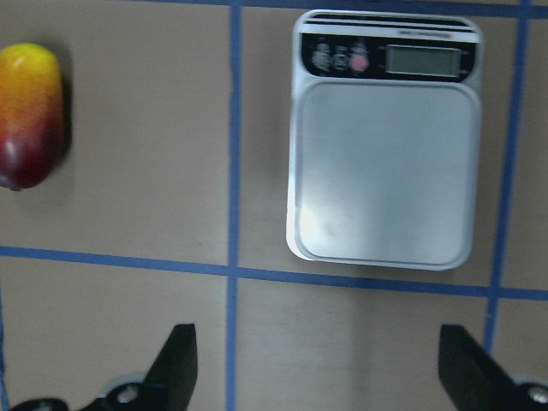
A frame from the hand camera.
The camera sees the point at (419,214) at a depth of 33.6 cm.
The point at (185,308) and the point at (425,229) differ in depth, and the closer of them is the point at (425,229).
The 3D distance between the point at (83,79) and the bare plate @ (383,171) comes to 27.6 cm.
The actual distance between the point at (459,19) and the point at (77,53) is close to 32.8 cm.
Measured from the camera, the point at (77,53) is 35.4 cm away.
The scene depth at the bare plate @ (383,171) is 33.4 cm.
As the crow flies, the point at (419,214) to the point at (185,308) is 23.8 cm.
